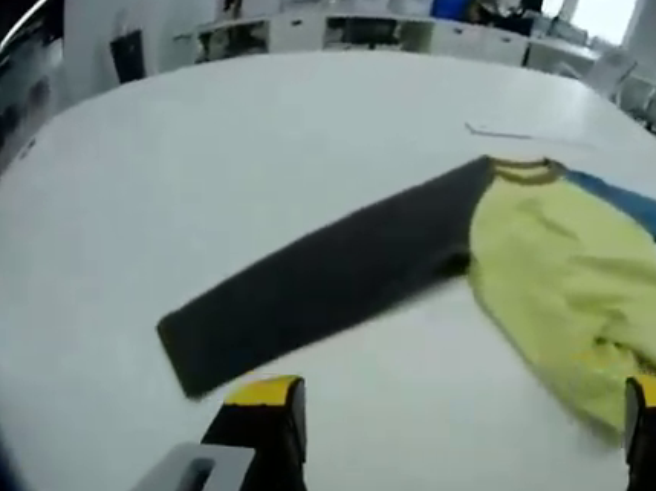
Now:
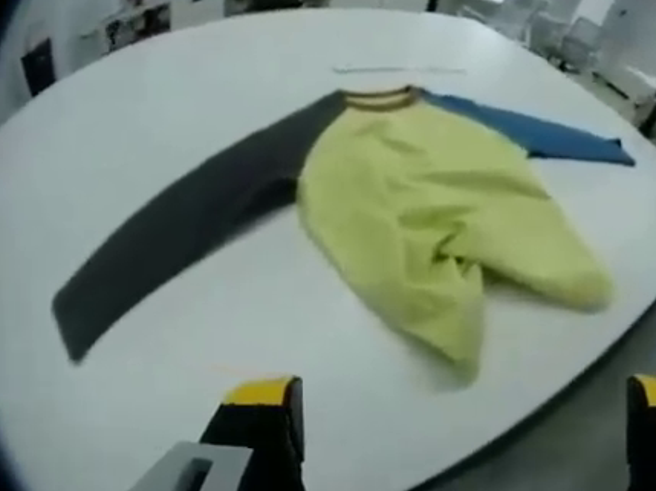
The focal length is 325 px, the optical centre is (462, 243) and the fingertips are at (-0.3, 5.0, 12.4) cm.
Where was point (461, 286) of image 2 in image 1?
[622, 370]
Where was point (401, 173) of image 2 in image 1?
[560, 256]
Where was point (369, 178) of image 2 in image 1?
[534, 258]
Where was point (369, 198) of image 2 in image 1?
[536, 280]
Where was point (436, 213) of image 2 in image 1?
[594, 299]
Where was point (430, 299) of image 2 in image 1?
[602, 381]
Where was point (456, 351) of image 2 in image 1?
[616, 425]
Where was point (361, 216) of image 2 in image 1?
[532, 298]
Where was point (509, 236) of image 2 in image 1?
[652, 324]
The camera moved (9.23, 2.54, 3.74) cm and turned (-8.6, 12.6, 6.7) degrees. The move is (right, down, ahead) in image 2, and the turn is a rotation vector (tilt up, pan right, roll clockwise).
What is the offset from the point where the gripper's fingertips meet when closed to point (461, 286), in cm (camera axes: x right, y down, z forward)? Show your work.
In image 1: (622, 370)
Lens distortion: too large to triangulate
Estimated depth: about 23.8 cm
Right of the camera = (x - centre x) * depth / focal length = (461 - 462) * 23.8 / 325 = -0.1 cm
Down from the camera = (y - centre y) * depth / focal length = (286 - 243) * 23.8 / 325 = 3.1 cm
Offset = (right, down, depth) - fingertips = (-0.1, 3.1, 23.8) - (-0.3, 5.0, 12.4) = (0.2, -1.9, 11.4) cm
Would closing now pinch that exact spot? no
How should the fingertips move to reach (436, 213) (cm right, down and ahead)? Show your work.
In image 1: (594, 299)
Lens distortion: too large to triangulate
Estimated depth: about 30.2 cm
Right of the camera = (x - centre x) * depth / focal length = (436 - 462) * 30.2 / 325 = -2.4 cm
Down from the camera = (y - centre y) * depth / focal length = (213 - 243) * 30.2 / 325 = -2.8 cm
Offset = (right, down, depth) - fingertips = (-2.4, -2.8, 30.2) - (-0.3, 5.0, 12.4) = (-2.1, -7.8, 17.8) cm
Would closing now pinch that exact spot? no
